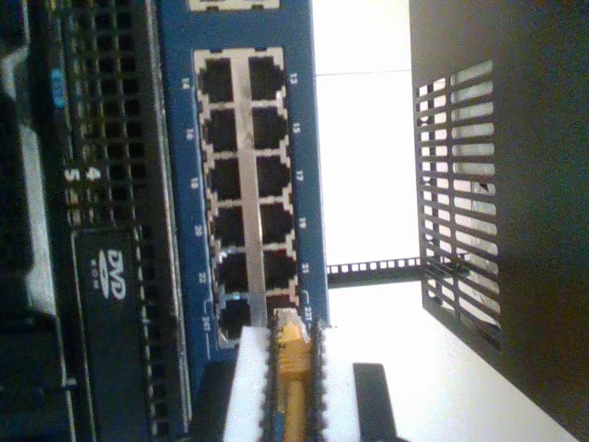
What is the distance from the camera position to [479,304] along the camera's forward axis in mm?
449

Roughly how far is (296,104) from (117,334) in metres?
0.083

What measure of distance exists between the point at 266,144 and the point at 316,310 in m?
0.053

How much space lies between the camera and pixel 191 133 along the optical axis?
0.163 meters

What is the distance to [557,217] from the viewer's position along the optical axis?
32.6 cm

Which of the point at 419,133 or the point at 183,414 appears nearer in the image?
the point at 183,414

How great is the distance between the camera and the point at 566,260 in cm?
32.1

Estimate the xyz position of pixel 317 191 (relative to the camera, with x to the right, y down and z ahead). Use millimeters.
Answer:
(5, -8, 169)

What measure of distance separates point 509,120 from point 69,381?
12.41 inches

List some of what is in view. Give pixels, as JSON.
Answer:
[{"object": "cable", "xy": [292, 354]}]

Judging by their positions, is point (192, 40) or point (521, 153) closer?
point (192, 40)

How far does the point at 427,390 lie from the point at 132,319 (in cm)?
81.1

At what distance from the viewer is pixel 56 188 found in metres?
0.150

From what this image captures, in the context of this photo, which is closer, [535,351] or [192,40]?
[192,40]

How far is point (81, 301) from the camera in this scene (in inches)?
6.08

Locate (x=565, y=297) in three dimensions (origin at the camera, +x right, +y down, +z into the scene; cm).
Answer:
(15.1, 4.5, 32.4)

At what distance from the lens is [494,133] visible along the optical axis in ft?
1.296

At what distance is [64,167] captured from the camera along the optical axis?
0.150 m
